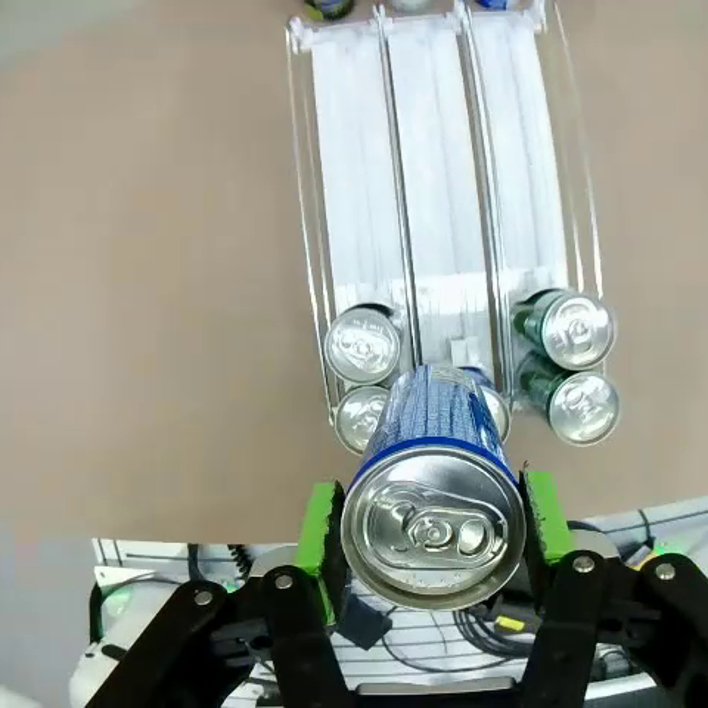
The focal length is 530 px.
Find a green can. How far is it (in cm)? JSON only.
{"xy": [580, 406], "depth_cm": 34.7}
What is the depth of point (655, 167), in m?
0.454
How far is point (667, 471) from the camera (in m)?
0.498
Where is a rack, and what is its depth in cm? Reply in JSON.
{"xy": [446, 195], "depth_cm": 46.3}
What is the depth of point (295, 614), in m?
0.100
